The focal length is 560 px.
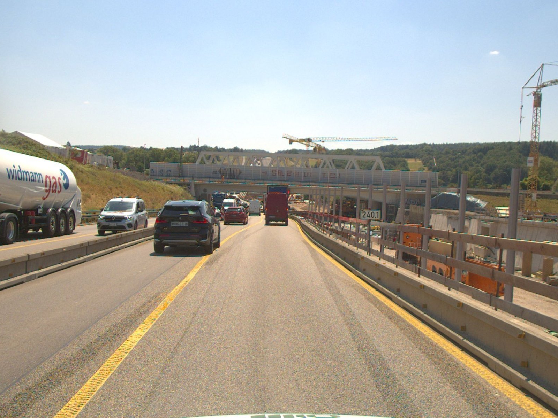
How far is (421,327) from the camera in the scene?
730 cm

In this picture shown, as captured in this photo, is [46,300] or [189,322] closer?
[189,322]

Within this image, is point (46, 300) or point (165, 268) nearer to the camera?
point (46, 300)

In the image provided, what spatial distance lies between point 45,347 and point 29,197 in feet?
58.9

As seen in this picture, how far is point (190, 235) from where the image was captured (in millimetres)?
16380

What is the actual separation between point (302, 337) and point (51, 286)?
18.4ft

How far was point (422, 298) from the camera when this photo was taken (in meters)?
8.43

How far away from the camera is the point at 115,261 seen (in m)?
14.7

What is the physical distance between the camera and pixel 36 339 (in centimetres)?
618

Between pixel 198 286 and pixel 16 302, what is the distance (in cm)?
320

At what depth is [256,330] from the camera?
278 inches

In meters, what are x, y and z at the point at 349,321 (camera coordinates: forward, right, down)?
(7.61, 0.95, 1.44)

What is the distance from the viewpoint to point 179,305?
8.53 meters

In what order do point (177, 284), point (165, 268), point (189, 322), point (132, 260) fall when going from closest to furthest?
point (189, 322)
point (177, 284)
point (165, 268)
point (132, 260)

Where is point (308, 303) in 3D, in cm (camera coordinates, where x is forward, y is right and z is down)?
(907, 47, 145)

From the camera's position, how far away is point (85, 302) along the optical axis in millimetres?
8652

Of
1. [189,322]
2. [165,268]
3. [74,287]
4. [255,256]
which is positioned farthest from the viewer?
[255,256]

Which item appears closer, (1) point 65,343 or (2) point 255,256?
(1) point 65,343

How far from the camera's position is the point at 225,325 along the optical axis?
7.20m

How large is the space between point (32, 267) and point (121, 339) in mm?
5729

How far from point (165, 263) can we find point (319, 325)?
7920 millimetres

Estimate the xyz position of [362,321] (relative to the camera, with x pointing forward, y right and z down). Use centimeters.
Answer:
(764, 112, 145)

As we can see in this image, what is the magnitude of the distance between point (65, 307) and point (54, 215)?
17808 mm
